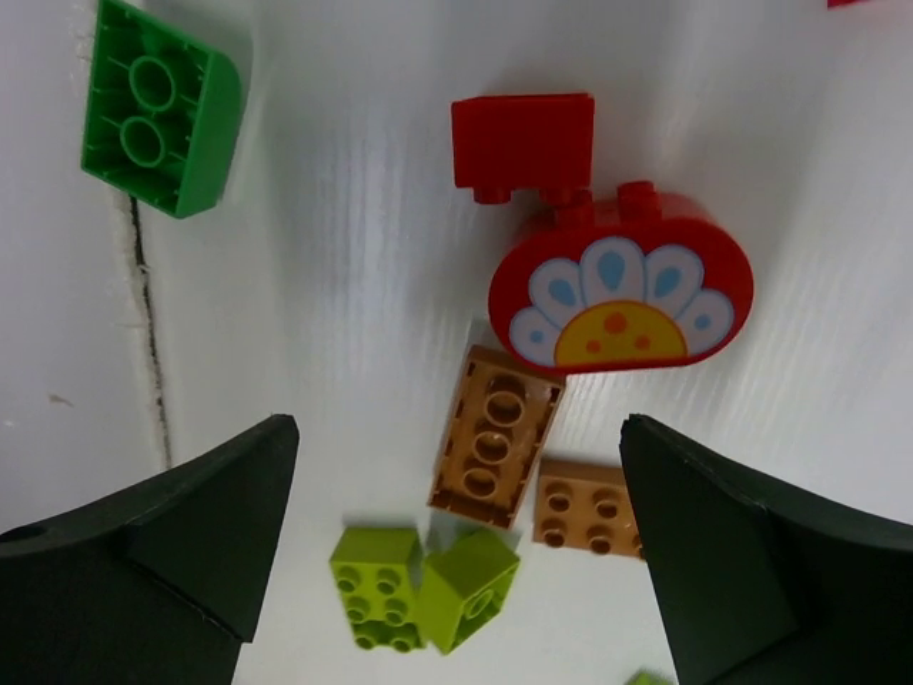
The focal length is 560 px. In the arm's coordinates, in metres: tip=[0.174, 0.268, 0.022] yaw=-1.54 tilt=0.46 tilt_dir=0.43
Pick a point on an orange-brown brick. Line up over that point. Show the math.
Orange-brown brick: at (505, 403)
Going straight down, the gripper lands at: (475, 377)
Offset right in the picture ≈ 0.010 m
Offset up in the picture ≈ -0.010 m
Picture right, in the arm's axes = (cos(yaw), sin(yaw)) = (cos(-1.54), sin(-1.54)) = (0.031, -1.000)
Picture up, in the arm's axes = (-sin(yaw), cos(yaw)) = (1.000, 0.031)
Move = offset right × picture right + offset up × picture up = 0.010 × (0.031, -1.000) + (-0.010) × (1.000, 0.031) = (-0.010, -0.010) m
New position = tip + move = (0.174, 0.268) + (-0.010, -0.010) = (0.164, 0.258) m
Length of the move = √((-0.010)² + (-0.010)²) = 0.014 m
Lined up before moving (within 0.02 m)? 0.014 < 0.02, so yes
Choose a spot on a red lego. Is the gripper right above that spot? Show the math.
Red lego: at (515, 141)
Going straight down, the gripper lands at: (475, 377)
Offset right in the picture ≈ 0.012 m
Offset up in the picture ≈ 0.072 m
Picture right, in the arm's axes = (cos(yaw), sin(yaw)) = (cos(-1.54), sin(-1.54)) = (0.031, -1.000)
Picture up, in the arm's axes = (-sin(yaw), cos(yaw)) = (1.000, 0.031)
Move = offset right × picture right + offset up × picture up = 0.012 × (0.031, -1.000) + 0.072 × (1.000, 0.031) = (0.072, -0.010) m
New position = tip + move = (0.174, 0.268) + (0.072, -0.010) = (0.246, 0.258) m
Length of the move = √(0.072² + (-0.010)²) = 0.073 m
Lined up (within 0.02 m)? 0.073 ≥ 0.02, so no
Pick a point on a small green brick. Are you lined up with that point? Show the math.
Small green brick: at (467, 578)
Going straight down, the gripper lands at: (475, 377)
Offset right in the picture ≈ 0.000 m
Offset up in the picture ≈ -0.073 m
Picture right, in the arm's axes = (cos(yaw), sin(yaw)) = (cos(-1.54), sin(-1.54)) = (0.031, -1.000)
Picture up, in the arm's axes = (-sin(yaw), cos(yaw)) = (1.000, 0.031)
Move = offset right × picture right + offset up × picture up = 0.000 × (0.031, -1.000) + (-0.073) × (1.000, 0.031) = (-0.073, -0.002) m
New position = tip + move = (0.174, 0.268) + (-0.073, -0.002) = (0.101, 0.266) m
Length of the move = √((-0.073)² + (-0.002)²) = 0.073 m
Lined up (within 0.02 m)? 0.073 ≥ 0.02, so no
